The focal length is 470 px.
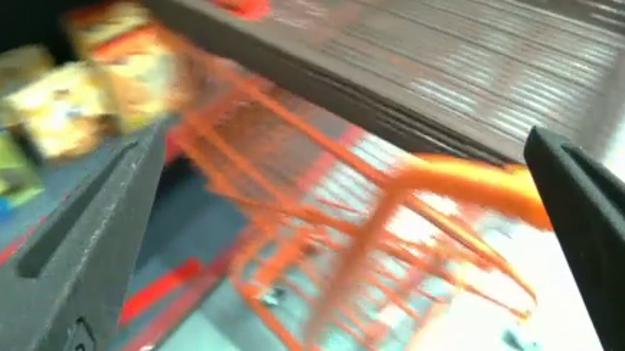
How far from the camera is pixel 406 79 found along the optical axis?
1.508 feet

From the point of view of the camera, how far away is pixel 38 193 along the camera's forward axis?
0.667 m

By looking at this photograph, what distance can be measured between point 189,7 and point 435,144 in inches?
10.20

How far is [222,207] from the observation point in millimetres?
1105

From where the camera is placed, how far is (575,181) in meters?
0.100

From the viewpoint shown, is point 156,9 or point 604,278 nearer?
point 604,278

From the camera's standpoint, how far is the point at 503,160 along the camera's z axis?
0.307 metres

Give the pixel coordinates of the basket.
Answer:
(461, 9)

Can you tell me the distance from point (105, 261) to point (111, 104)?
0.674m

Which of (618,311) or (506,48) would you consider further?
(506,48)

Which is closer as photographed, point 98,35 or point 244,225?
point 98,35

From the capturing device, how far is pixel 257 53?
421 mm

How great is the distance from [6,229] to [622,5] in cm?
80.2

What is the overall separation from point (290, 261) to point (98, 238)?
1047 millimetres

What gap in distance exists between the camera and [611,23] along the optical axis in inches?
19.28

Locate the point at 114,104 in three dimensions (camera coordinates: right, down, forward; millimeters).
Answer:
(-294, -106, 693)

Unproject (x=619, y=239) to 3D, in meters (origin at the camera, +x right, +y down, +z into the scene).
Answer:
(0.056, 0.012, 0.085)

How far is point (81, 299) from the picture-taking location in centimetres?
7.7
